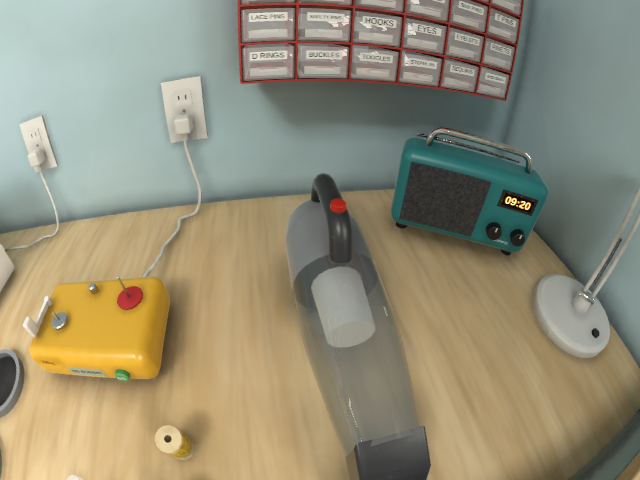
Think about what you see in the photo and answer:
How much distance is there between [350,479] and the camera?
20.7 centimetres

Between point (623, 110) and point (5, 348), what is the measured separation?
42.71 inches

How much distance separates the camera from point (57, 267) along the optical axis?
40.7 centimetres

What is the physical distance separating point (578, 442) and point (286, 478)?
0.353 metres

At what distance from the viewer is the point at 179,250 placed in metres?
0.461

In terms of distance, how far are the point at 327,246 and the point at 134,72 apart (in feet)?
1.474

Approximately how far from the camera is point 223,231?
0.503 metres

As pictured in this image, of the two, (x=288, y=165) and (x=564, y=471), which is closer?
(x=564, y=471)

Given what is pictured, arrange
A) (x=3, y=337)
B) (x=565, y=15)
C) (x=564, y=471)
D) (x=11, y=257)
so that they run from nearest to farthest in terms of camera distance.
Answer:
(x=564, y=471) < (x=3, y=337) < (x=565, y=15) < (x=11, y=257)

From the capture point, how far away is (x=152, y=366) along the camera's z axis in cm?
26.9

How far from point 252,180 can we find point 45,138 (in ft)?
1.527

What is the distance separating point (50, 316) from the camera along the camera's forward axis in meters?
0.264

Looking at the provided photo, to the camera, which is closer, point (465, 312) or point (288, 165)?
point (465, 312)

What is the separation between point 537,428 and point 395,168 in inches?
21.63

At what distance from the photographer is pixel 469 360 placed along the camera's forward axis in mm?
322

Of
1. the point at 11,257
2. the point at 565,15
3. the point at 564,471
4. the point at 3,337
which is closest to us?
the point at 564,471

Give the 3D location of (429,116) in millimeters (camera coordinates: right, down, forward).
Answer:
(227, -256, 556)

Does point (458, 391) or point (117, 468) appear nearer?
point (117, 468)

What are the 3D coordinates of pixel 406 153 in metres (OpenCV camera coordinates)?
(0.133, -0.133, 0.434)

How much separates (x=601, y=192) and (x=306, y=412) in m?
0.596

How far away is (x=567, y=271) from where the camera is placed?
44.5 centimetres

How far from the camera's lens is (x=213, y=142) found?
0.514 metres

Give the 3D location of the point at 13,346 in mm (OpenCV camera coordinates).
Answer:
(-479, 166, 269)
